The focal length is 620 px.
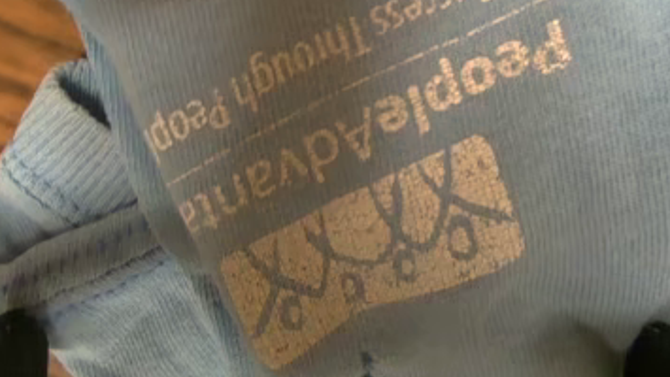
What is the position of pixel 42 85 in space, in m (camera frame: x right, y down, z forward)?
(-0.045, -0.016, 0.093)

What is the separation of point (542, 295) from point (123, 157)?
0.063 metres

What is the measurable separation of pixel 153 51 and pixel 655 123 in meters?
0.068

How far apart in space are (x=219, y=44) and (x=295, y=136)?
1.6 cm

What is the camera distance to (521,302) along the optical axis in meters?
0.087

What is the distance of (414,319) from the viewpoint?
8.8 centimetres

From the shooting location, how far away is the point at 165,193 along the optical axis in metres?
0.090

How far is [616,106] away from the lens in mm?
81

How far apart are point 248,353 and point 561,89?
2.30 inches

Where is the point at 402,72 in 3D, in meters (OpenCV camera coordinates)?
(0.009, -0.016, 0.081)

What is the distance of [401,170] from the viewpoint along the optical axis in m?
0.083

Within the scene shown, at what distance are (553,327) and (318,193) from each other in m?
0.038

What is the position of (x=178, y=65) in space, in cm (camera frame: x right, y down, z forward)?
(-2.1, -1.7, 8.3)

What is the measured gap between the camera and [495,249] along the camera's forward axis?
0.279 feet

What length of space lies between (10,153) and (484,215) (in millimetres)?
72

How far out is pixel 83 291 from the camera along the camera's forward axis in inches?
3.77

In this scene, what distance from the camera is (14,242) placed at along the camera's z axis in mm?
97

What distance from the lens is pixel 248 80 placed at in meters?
0.082
